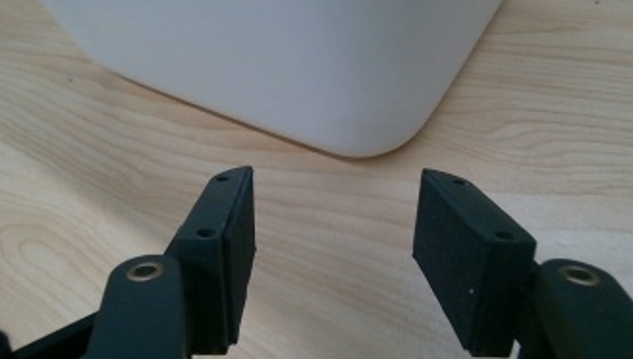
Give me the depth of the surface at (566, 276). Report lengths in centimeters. The camera is separated from the surface at (566, 276) by 7.0 centimeters.
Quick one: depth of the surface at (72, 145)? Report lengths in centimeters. The range from the camera to the surface at (72, 145) is 25.6 centimeters.
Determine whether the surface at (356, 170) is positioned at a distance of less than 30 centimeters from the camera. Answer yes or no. Yes
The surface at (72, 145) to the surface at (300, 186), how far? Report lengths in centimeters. The surface at (300, 186) lies at a distance from the surface at (72, 145) of about 15.7 centimeters.
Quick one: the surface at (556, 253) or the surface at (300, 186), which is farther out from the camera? When the surface at (300, 186) and the surface at (556, 253) are compared by camera distance, the farther is the surface at (300, 186).
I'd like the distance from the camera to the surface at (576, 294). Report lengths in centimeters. The distance between the lens and the surface at (576, 294) is 6.5 centimeters.
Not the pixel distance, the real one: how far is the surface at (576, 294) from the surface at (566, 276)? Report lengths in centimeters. The Euclidean distance from the surface at (576, 294) to the surface at (566, 276) measures 0.5 centimeters.
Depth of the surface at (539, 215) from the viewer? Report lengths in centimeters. The image puts the surface at (539, 215) at a depth of 16.7 centimeters.
